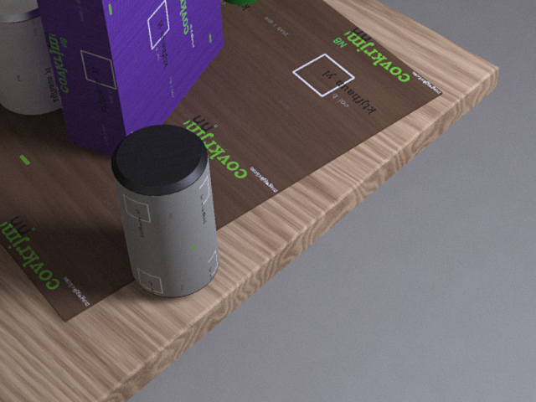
<question>how far is the can at (167, 209) from the spot at (57, 44) in real life</question>
<answer>Roughly 186 mm.</answer>
<question>From where this photo was taken, how far away is the spot at (387, 182)?</question>
<answer>Roughly 1832 mm.</answer>
<question>Which is farther out, the spot at (261, 189) or the can at (167, 209)?</question>
<answer>The spot at (261, 189).</answer>
<question>How far into the scene is the spot at (167, 110), counting from the camera?</question>
<answer>Roughly 995 mm.</answer>
